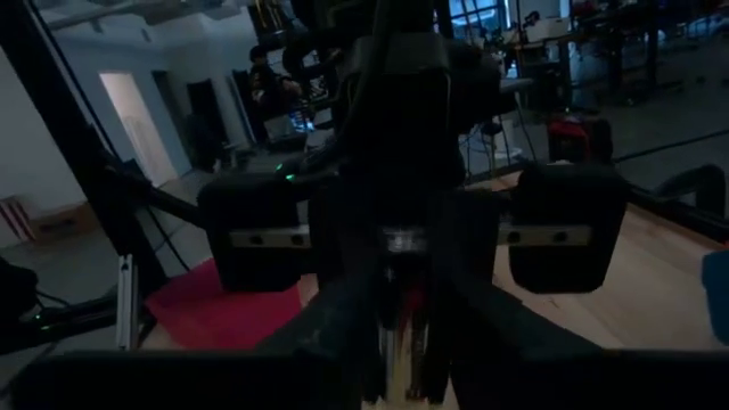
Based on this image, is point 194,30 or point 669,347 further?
point 194,30

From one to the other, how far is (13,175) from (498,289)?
547.2 cm

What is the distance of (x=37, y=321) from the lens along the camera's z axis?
0.60 metres

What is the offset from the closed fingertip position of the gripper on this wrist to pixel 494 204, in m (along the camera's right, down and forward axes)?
(0.045, -0.020, 0.053)

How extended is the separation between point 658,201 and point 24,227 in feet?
18.05

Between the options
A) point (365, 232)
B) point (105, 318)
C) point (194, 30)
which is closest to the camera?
point (365, 232)

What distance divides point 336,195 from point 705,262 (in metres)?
0.32

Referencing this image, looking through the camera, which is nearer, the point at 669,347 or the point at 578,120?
the point at 669,347

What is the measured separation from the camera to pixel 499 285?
1.443 ft

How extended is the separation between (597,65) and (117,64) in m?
5.70

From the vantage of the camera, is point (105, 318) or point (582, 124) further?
point (582, 124)

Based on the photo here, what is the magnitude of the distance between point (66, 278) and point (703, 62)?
6568mm

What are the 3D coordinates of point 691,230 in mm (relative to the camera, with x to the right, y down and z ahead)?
(388, 26, 436)

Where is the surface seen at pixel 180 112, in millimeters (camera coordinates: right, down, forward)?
(-2355, -1213, 4616)

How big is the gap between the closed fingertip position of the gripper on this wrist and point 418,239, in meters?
0.03

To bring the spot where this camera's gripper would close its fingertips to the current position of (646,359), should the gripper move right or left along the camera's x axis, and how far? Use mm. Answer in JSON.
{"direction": "right", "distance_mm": 17}

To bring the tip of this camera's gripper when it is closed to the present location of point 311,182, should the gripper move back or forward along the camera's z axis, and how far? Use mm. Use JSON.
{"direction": "forward", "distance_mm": 69}

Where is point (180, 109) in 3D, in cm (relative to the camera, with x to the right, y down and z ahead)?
(-235.3, -124.1, 461.2)

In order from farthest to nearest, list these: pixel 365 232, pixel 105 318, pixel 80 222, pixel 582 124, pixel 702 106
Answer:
1. pixel 80 222
2. pixel 702 106
3. pixel 582 124
4. pixel 105 318
5. pixel 365 232

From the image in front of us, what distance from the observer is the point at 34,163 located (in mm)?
3983

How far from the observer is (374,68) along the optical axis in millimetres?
151

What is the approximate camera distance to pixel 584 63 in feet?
14.06

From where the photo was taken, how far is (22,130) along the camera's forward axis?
12.817 feet

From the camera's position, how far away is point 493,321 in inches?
2.61

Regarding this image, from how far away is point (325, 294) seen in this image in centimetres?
7.6

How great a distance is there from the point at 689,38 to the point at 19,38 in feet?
18.51

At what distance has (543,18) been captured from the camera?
436.6 centimetres
